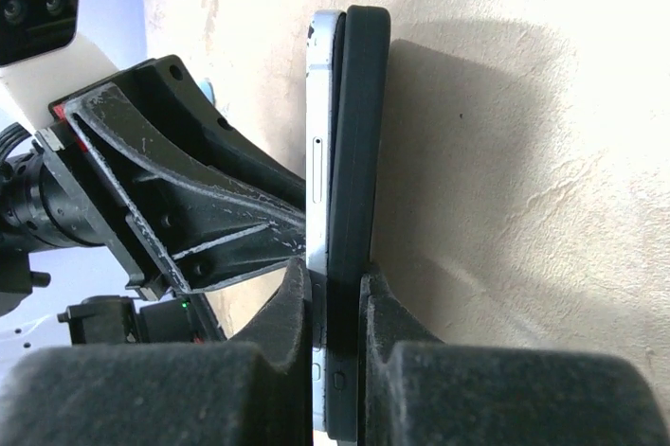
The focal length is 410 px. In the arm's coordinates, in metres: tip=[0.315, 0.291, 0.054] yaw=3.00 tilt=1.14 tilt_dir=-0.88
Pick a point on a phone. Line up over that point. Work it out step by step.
Phone: at (324, 38)
Where the gripper would land: (422, 249)
Offset right in the picture: about 0.015 m (as if seen from straight overhead; perspective puts the point's pixel left of the landing spot)
Offset up in the picture: about 0.073 m
Picture right, in the arm's axes = (cos(yaw), sin(yaw)) = (cos(3.00), sin(3.00)) = (-0.990, 0.141)
Picture up, in the arm's axes = (-sin(yaw), cos(yaw)) = (-0.141, -0.990)
Move = offset right * picture right + offset up * picture up = 0.015 * (-0.990, 0.141) + 0.073 * (-0.141, -0.990) = (-0.025, -0.070) m
Goal = tip + move = (0.315, 0.291) + (-0.025, -0.070) = (0.290, 0.221) m
Distance to move = sqrt((-0.025)^2 + (-0.070)^2) = 0.074 m
Lined up to begin with (within 0.02 m)? 0.074 >= 0.02, so no
